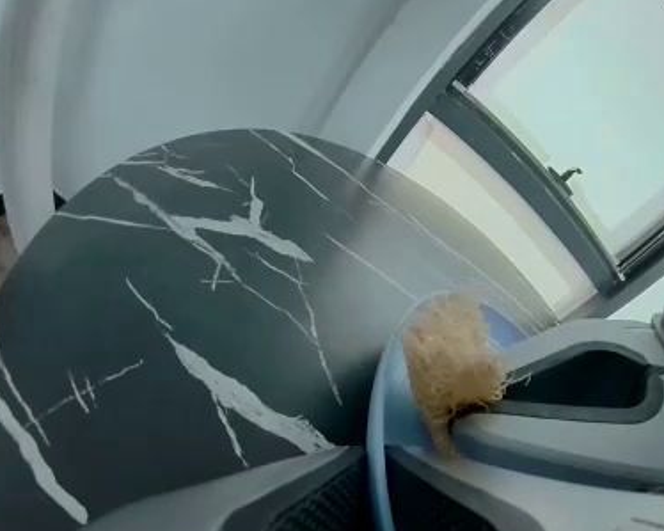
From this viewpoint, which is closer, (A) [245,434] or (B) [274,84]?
(A) [245,434]

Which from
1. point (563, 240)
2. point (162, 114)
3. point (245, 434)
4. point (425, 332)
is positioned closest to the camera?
point (245, 434)

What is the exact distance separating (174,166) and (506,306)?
1.355ft

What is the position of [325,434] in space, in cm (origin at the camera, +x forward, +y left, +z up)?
(10.0, 0.4, -7.1)

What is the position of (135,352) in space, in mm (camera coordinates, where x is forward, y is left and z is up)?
(90, 77, -30)

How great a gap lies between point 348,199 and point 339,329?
0.567 ft

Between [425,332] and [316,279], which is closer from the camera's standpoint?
[425,332]

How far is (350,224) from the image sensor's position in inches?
9.75

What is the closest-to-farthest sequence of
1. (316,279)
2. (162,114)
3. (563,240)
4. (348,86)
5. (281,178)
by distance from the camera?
1. (316,279)
2. (281,178)
3. (348,86)
4. (162,114)
5. (563,240)

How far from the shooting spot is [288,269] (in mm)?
165

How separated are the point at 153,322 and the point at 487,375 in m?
0.14

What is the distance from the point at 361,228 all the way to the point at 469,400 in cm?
19.0

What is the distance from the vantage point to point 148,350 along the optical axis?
93 mm

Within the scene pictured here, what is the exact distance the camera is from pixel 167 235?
0.14 m

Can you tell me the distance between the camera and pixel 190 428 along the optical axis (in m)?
0.08

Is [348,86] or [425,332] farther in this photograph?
[348,86]

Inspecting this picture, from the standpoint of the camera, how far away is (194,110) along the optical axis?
532 mm

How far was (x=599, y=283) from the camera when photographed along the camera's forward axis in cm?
67.4

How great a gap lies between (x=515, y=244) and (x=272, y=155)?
83.4cm

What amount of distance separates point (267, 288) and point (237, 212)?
0.07 meters

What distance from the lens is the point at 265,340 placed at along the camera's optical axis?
122 mm

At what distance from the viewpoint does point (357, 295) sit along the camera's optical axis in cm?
17.9

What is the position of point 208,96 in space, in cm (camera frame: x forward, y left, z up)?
(50.8, 25.4, 34.8)
